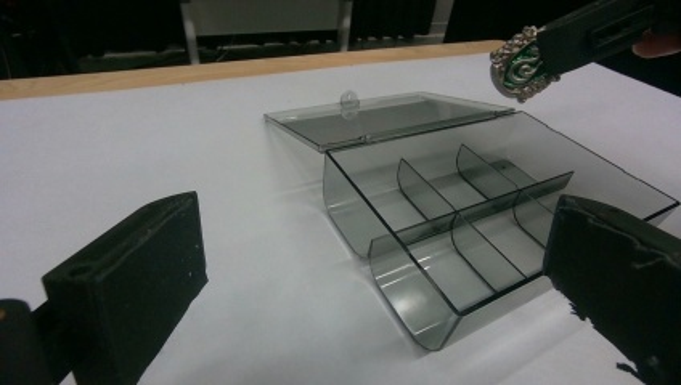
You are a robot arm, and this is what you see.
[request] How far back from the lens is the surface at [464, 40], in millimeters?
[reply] It's about 1416 mm away.
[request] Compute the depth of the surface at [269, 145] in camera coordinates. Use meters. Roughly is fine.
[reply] Close to 0.29 m.
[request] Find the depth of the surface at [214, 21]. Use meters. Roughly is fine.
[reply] Close to 1.58 m.
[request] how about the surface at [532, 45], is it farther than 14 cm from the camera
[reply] yes
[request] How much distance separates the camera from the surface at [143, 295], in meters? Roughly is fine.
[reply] 0.06 m, roughly.
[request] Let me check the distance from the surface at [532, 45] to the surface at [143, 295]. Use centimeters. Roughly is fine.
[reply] Just about 20 cm.
